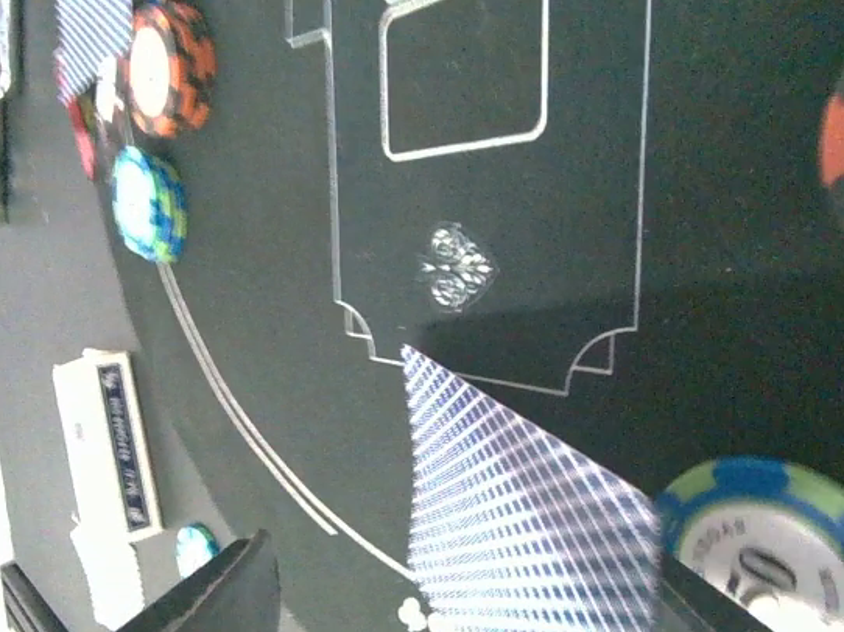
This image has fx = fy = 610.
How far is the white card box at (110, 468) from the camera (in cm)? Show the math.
True size ≈ 9.0 cm
Edge pixels: (88, 350), (123, 536)
Size in pixels = √((123 - 88)² + (536 - 350)²) = 189 px
Depth = focal length · true size / size in pixels = 610 · 9.0 / 189 = 29.0 cm
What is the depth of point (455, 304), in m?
0.14
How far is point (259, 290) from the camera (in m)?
0.20
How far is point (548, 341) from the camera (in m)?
0.12
